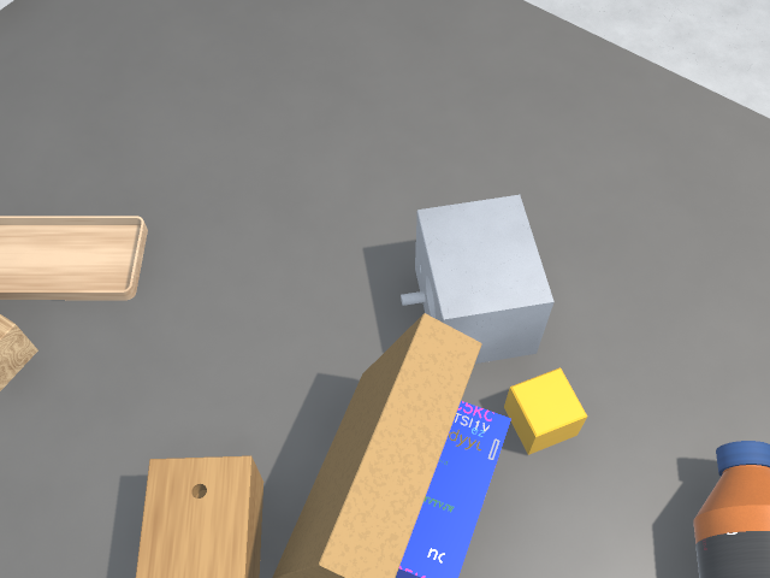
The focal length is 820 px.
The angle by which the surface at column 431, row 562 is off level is 0 deg.
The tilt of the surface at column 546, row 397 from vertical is 90 deg.
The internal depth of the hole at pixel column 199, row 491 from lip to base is 1 centimetre.
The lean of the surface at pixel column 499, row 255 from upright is 90 deg.
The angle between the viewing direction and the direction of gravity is 30 deg.
